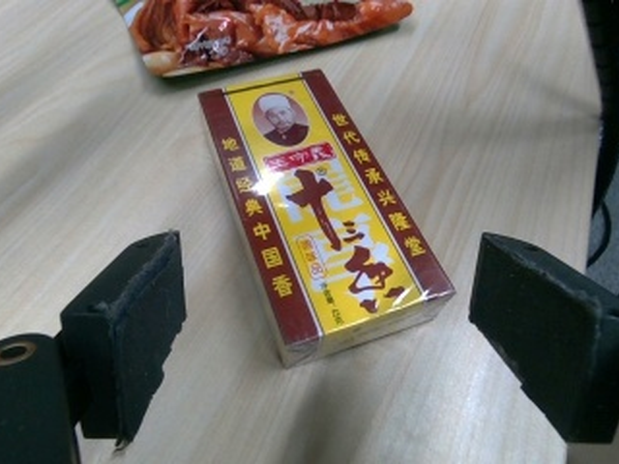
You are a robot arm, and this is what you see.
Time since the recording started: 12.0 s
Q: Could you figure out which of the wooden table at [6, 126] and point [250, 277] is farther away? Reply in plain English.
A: The wooden table at [6, 126], I'd say.
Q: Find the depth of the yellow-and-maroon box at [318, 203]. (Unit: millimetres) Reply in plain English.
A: 152 millimetres, roughly.
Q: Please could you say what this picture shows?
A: It shows a robot gripper's dark fingers on either side of a maroon and yellow box with Chinese lettering, resting on a light wood-grain surface.
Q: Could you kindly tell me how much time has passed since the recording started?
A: 12.0 seconds have passed since the recording started.
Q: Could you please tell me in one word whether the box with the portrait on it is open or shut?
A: Shut
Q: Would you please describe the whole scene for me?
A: A maroon and yellow box with Chinese writing and a small oval portrait lies on a light wood-grain surface, between two dark gripper fingers. Behind it, at the top of the view, is part of a package with a picture of reddish-brown food. Something dark can be seen at the right edge.
